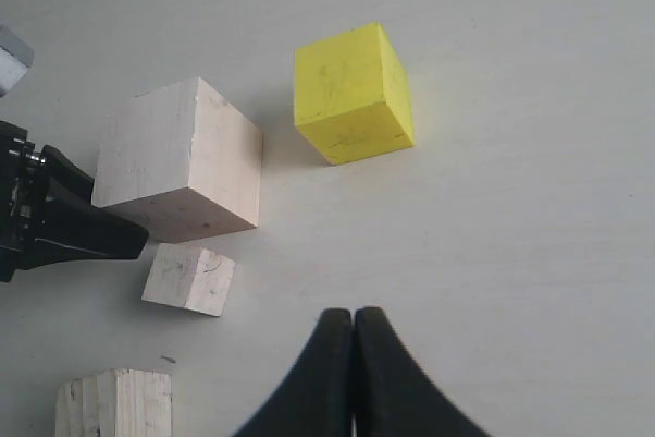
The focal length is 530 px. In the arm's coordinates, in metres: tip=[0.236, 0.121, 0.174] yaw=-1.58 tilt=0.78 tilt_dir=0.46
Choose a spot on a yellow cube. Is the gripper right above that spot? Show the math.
Yellow cube: at (351, 86)
Going straight down, the gripper lands at: (490, 369)
Error right in the picture ~ -0.062 m
Error up in the picture ~ 0.161 m
Picture right, in the arm's axes = (cos(yaw), sin(yaw)) = (cos(-1.58), sin(-1.58)) = (-0.009, -1.000)
Picture up, in the arm's axes = (-sin(yaw), cos(yaw)) = (1.000, -0.009)
Move = error right * picture right + error up * picture up = -0.062 * (-0.009, -1.000) + 0.161 * (1.000, -0.009) = (0.162, 0.061) m
Goal = tip + move = (0.236, 0.121) + (0.162, 0.061) = (0.398, 0.182) m
Distance to move = sqrt(0.162**2 + 0.061**2) = 0.173 m
Lined up (within 0.02 m)? 0.173 >= 0.02, so no
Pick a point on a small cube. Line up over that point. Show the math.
Small cube: at (112, 413)
Going straight down, the gripper lands at: (490, 369)
Error right in the picture ~ -0.215 m
Error up in the picture ~ -0.026 m
Picture right, in the arm's axes = (cos(yaw), sin(yaw)) = (cos(-1.58), sin(-1.58)) = (-0.009, -1.000)
Picture up, in the arm's axes = (-sin(yaw), cos(yaw)) = (1.000, -0.009)
Move = error right * picture right + error up * picture up = -0.215 * (-0.009, -1.000) + (-0.026) * (1.000, -0.009) = (-0.024, 0.215) m
Goal = tip + move = (0.236, 0.121) + (-0.024, 0.215) = (0.212, 0.336) m
Distance to move = sqrt((-0.024)**2 + 0.215**2) = 0.216 m
Already lined up (within 0.02 m)? 0.216 >= 0.02, so no
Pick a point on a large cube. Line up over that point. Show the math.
Large cube: at (180, 154)
Going straight down, the gripper lands at: (490, 369)
Error right in the picture ~ -0.168 m
Error up in the picture ~ 0.125 m
Picture right, in the arm's axes = (cos(yaw), sin(yaw)) = (cos(-1.58), sin(-1.58)) = (-0.009, -1.000)
Picture up, in the arm's axes = (-sin(yaw), cos(yaw)) = (1.000, -0.009)
Move = error right * picture right + error up * picture up = -0.168 * (-0.009, -1.000) + 0.125 * (1.000, -0.009) = (0.127, 0.167) m
Goal = tip + move = (0.236, 0.121) + (0.127, 0.167) = (0.363, 0.288) m
Distance to move = sqrt(0.127**2 + 0.167**2) = 0.210 m
Already lined up (within 0.02 m)? 0.210 >= 0.02, so no
